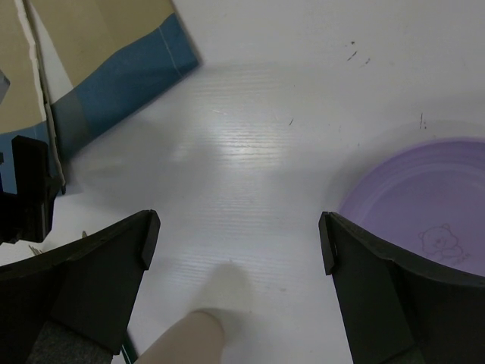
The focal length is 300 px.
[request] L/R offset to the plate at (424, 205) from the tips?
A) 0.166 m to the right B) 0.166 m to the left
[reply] A)
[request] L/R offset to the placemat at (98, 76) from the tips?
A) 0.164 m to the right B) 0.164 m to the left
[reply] B)
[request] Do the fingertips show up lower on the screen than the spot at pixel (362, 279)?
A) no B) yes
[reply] A)
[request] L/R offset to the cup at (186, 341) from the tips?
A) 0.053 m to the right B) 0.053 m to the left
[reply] B)
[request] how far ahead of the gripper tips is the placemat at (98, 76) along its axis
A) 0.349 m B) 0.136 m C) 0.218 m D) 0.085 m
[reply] C)
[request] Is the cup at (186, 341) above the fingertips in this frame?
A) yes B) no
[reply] B)
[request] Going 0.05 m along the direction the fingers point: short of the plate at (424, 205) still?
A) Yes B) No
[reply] A)
